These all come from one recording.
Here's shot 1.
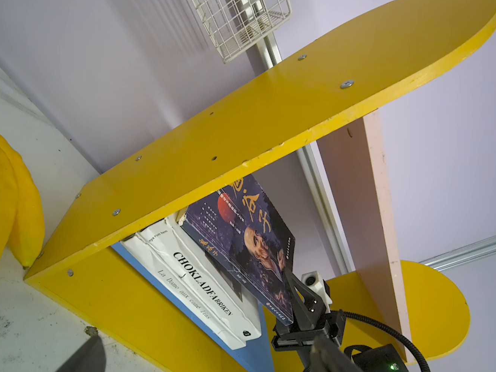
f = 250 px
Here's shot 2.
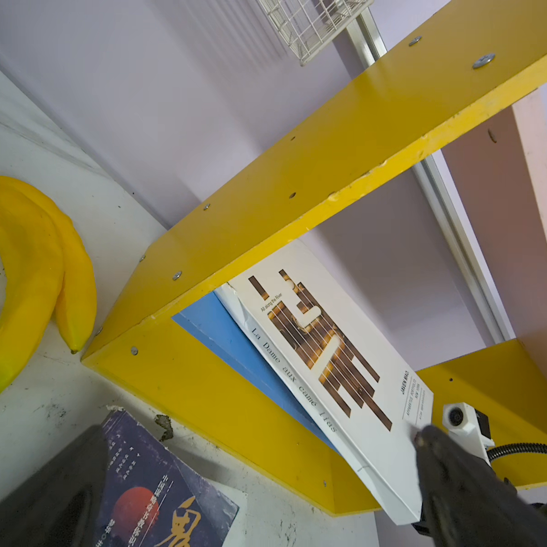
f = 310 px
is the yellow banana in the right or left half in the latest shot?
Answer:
left
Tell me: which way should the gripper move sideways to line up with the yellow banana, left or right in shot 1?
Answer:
left
